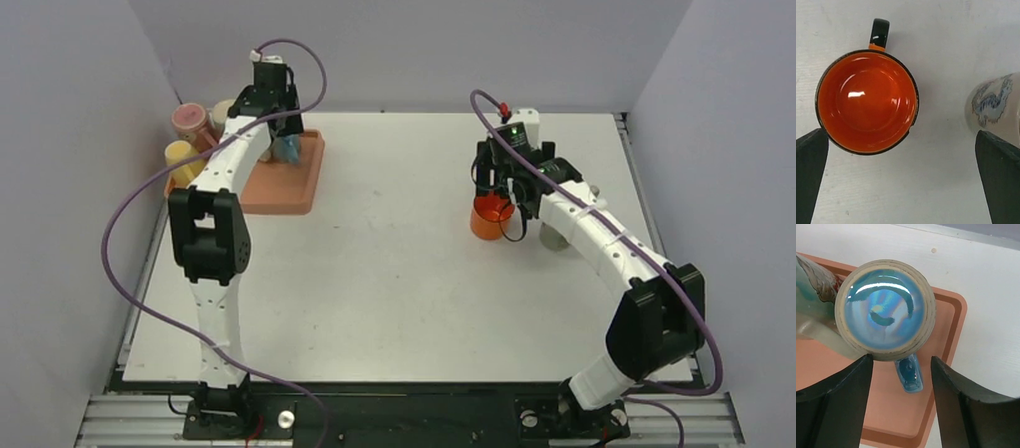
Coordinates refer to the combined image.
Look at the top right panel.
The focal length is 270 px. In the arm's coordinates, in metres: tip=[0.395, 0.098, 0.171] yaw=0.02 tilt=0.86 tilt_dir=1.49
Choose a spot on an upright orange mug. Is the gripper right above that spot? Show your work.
Upright orange mug: pixel (868, 101)
Spot straight below the gripper: (886, 115)
Offset right in the picture ≈ -0.020 m
Offset up in the picture ≈ 0.014 m
Picture right, in the arm's axes = (cos(yaw), sin(yaw)) = (cos(0.02), sin(0.02)) = (1.000, 0.020)
Picture up, in the arm's axes = (-sin(yaw), cos(yaw)) = (-0.020, 1.000)
Move = offset right * picture right + offset up * picture up = -0.020 * (1.000, 0.020) + 0.014 * (-0.020, 1.000) = (-0.020, 0.014) m
Goal = tip + move = (0.395, 0.098) + (-0.020, 0.014) = (0.375, 0.112) m
Distance to move = sqrt((-0.020)^2 + 0.014^2) = 0.024 m
Lined up (within 0.02 m)? 0.024 >= 0.02, so no
